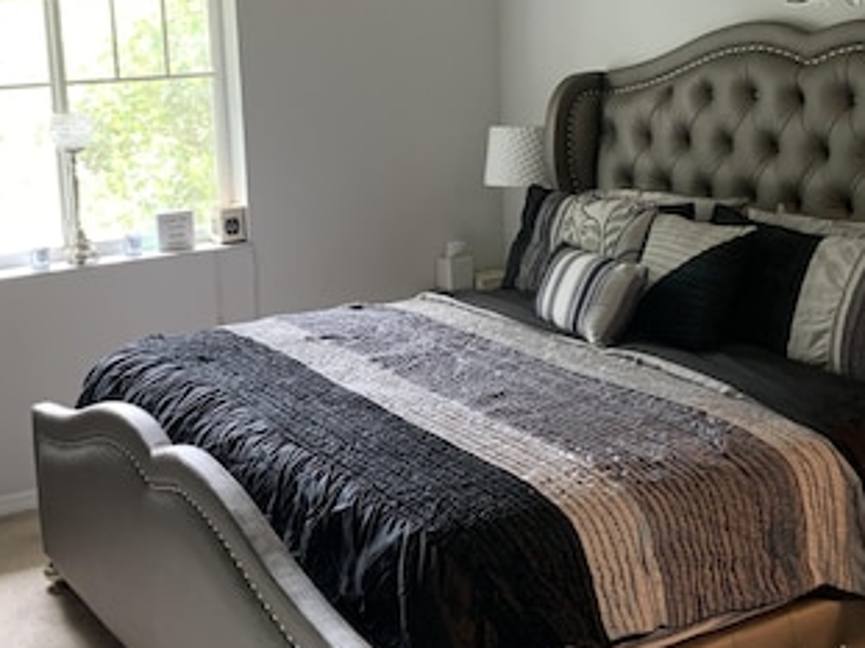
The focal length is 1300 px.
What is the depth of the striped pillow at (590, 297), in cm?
347.5
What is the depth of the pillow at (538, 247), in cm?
405.5
